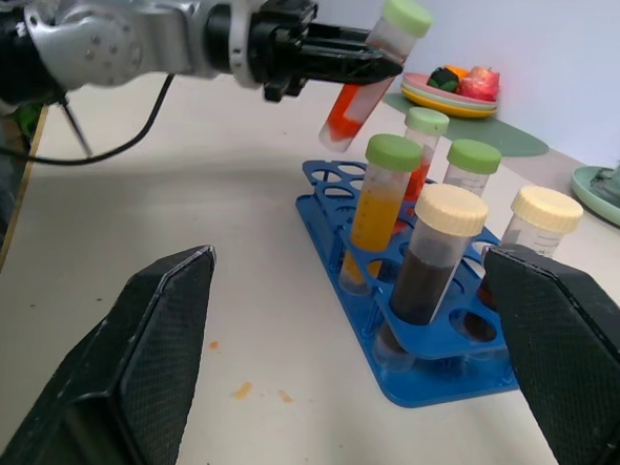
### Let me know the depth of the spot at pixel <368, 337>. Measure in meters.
0.269 m.

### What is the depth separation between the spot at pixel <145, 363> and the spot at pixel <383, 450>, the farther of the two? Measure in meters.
0.147 m.

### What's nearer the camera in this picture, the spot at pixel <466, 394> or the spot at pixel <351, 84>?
The spot at pixel <466, 394>.

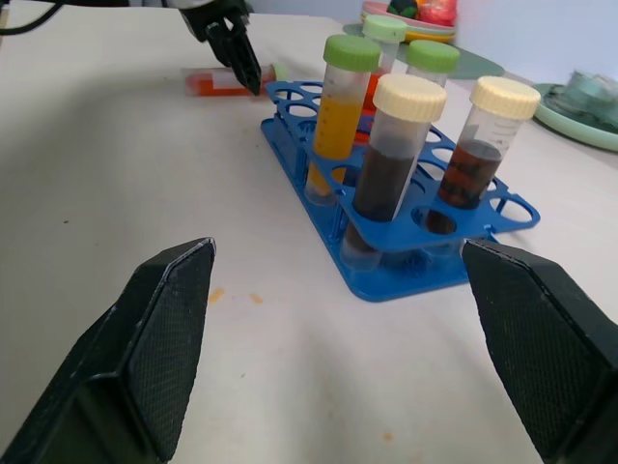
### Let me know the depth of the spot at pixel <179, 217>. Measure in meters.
0.265 m.

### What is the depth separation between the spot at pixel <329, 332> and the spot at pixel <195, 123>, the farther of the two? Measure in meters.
0.167 m.

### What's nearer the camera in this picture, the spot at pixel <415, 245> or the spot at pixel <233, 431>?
The spot at pixel <233, 431>.

